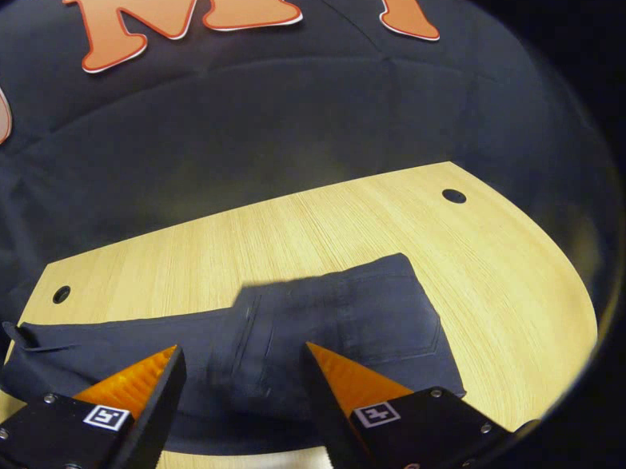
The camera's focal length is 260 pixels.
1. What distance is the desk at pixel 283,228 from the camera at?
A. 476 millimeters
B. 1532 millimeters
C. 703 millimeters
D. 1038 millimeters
A.
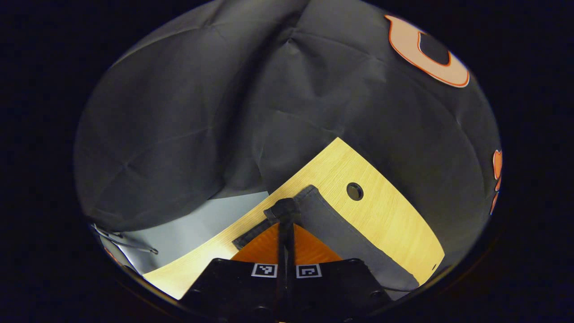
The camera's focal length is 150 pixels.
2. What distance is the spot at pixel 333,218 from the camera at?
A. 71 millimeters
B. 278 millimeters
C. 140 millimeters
B.
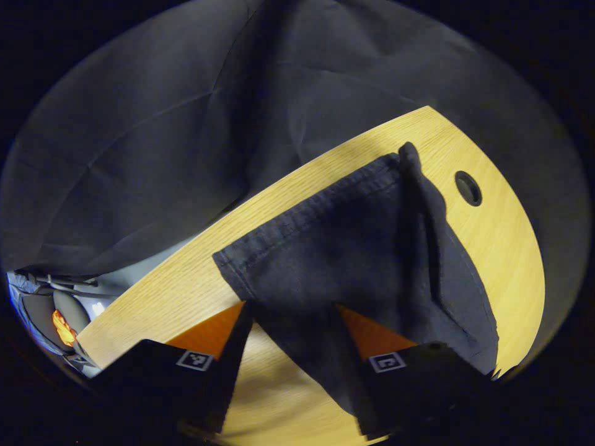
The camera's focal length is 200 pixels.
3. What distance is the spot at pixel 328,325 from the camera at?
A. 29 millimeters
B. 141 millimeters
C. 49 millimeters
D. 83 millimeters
B.
